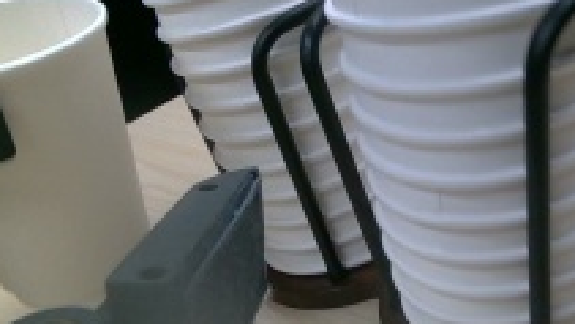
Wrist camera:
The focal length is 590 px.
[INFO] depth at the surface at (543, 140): 13.7 cm
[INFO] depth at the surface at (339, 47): 22.6 cm
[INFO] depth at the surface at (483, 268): 16.9 cm
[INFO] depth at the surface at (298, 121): 23.1 cm
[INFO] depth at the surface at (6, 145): 20.3 cm
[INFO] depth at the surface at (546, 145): 13.8 cm
